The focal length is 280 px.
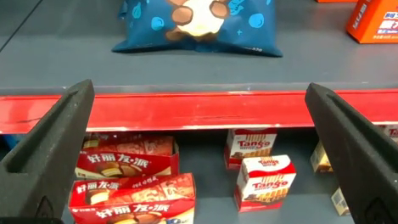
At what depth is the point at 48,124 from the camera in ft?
0.294

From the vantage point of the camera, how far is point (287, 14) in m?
0.449

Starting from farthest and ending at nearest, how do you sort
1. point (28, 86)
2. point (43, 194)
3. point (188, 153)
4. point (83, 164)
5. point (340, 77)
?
1. point (188, 153)
2. point (83, 164)
3. point (340, 77)
4. point (28, 86)
5. point (43, 194)

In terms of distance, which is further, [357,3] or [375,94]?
[357,3]

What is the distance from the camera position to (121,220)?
558 mm

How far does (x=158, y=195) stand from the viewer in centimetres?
53.6

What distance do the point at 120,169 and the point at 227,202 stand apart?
0.260 meters

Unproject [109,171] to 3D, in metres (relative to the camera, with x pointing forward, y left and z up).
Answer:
(0.633, 0.209, -0.136)

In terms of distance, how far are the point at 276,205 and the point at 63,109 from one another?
2.063 ft

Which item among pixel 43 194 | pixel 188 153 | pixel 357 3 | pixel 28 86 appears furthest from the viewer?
pixel 188 153

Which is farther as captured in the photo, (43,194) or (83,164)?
(83,164)

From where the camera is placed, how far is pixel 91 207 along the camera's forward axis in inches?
20.30

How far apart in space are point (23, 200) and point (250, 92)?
26.4 centimetres

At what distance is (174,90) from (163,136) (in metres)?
0.352

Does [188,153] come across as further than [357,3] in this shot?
Yes

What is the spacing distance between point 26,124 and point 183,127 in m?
0.166

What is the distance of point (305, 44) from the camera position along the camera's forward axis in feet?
1.257

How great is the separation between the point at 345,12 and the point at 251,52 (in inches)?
9.09

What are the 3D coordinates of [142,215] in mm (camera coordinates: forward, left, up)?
(554, 115, -205)

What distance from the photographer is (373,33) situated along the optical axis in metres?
0.376

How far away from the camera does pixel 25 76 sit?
0.291 meters

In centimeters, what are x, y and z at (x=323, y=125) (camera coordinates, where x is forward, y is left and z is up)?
(11.2, -4.9, -0.5)

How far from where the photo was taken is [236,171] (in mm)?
710
